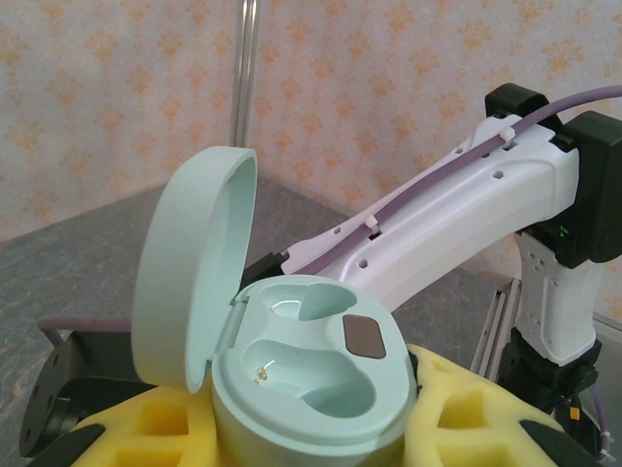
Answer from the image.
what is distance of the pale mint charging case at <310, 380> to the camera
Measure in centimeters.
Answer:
7.5 centimeters
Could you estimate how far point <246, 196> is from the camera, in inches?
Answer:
3.9 inches
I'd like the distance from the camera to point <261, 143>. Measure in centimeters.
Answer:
99.9 centimeters
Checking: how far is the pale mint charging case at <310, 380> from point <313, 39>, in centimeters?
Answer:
86.6 centimeters
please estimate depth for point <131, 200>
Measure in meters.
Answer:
0.774 meters
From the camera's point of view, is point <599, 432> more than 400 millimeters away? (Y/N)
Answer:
Y
